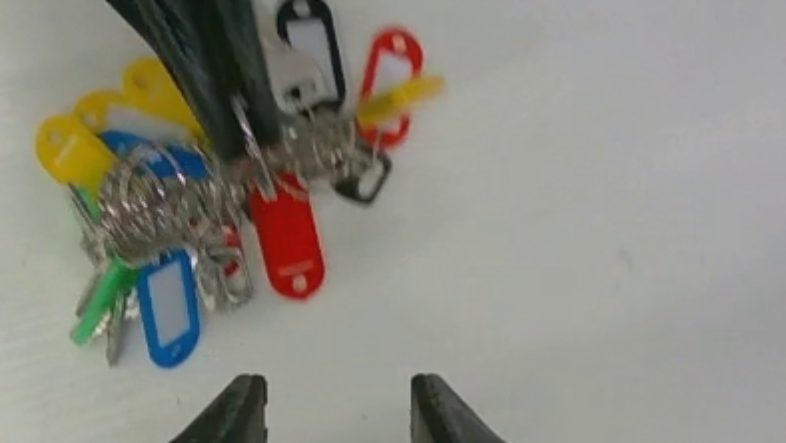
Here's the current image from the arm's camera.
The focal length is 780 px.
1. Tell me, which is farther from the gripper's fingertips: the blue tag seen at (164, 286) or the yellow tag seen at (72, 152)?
yellow tag
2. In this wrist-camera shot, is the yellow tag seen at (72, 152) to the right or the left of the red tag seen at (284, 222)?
left
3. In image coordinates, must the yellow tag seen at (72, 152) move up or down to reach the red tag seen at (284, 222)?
down
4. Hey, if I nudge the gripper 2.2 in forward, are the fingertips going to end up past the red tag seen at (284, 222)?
no
